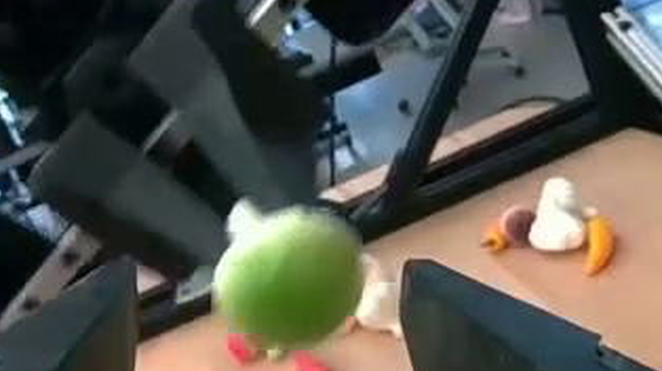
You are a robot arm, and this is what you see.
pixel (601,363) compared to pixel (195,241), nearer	pixel (601,363)
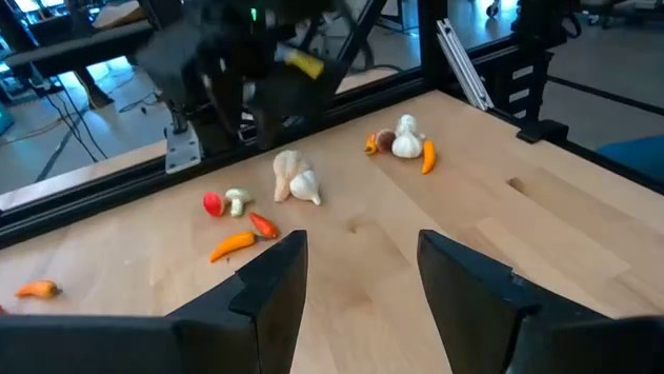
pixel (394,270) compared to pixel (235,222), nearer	pixel (394,270)
